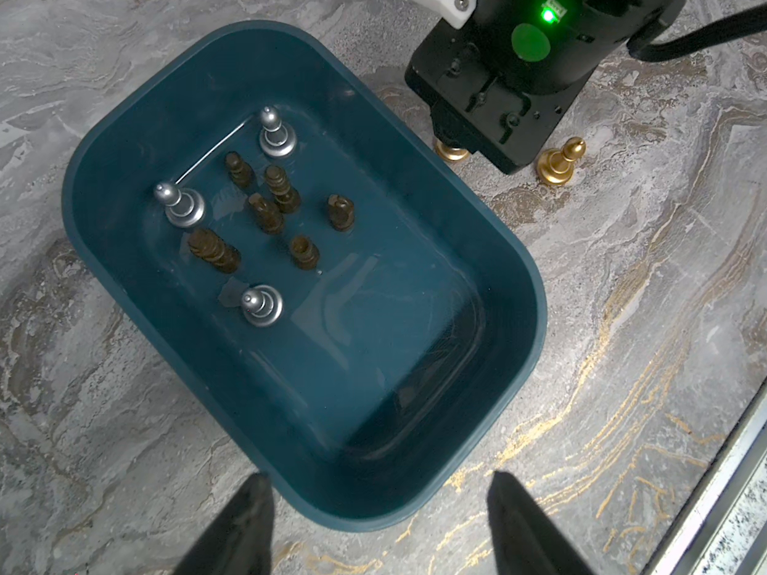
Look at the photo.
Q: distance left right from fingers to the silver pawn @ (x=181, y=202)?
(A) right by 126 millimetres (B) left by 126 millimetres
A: B
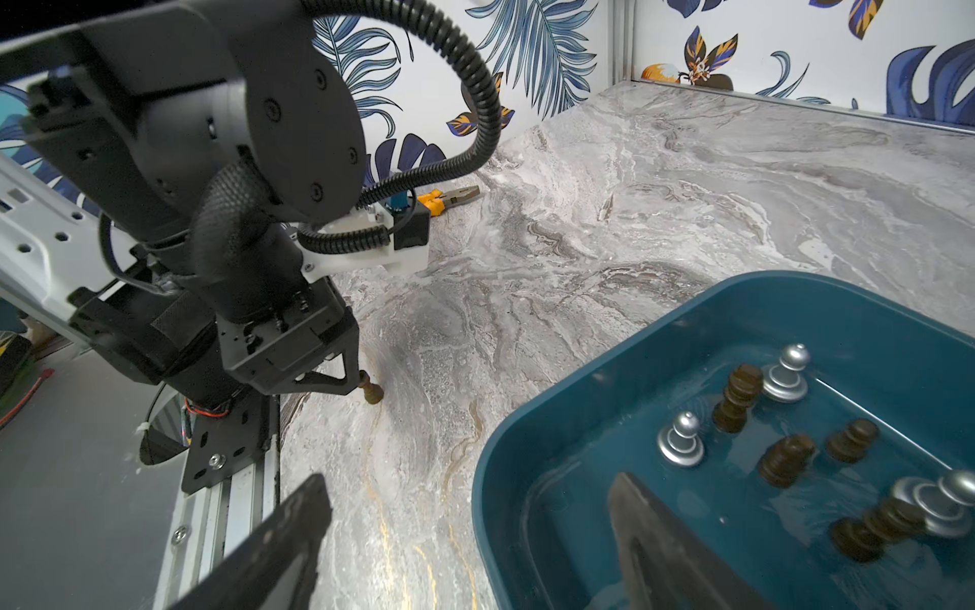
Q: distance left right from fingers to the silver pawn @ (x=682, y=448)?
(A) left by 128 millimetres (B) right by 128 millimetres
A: B
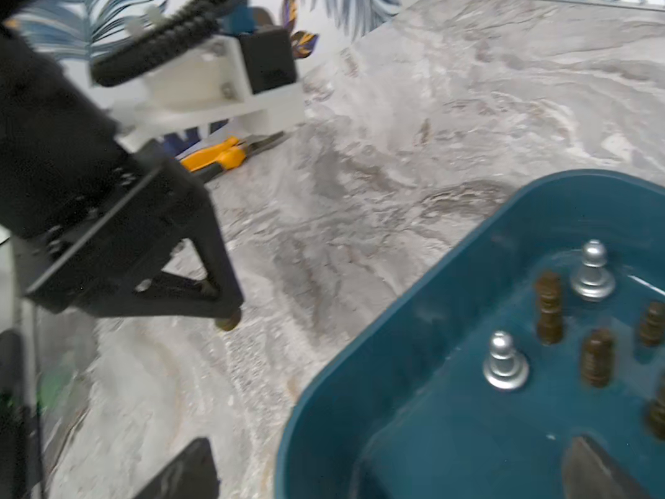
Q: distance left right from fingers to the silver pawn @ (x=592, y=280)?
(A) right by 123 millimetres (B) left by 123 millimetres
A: A
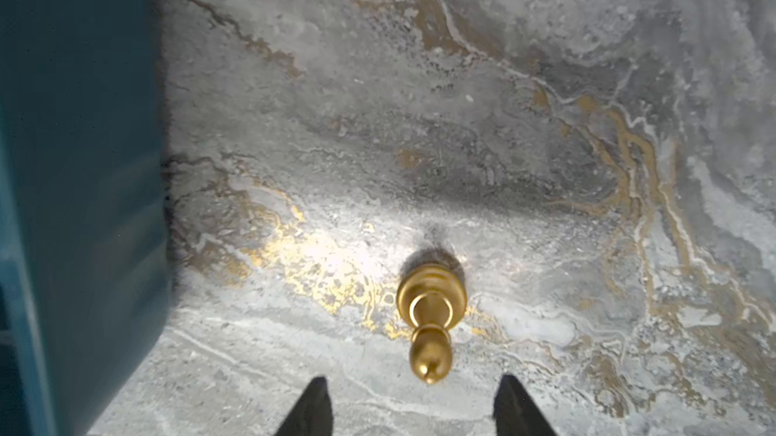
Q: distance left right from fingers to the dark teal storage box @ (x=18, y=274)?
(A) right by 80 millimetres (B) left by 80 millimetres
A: B
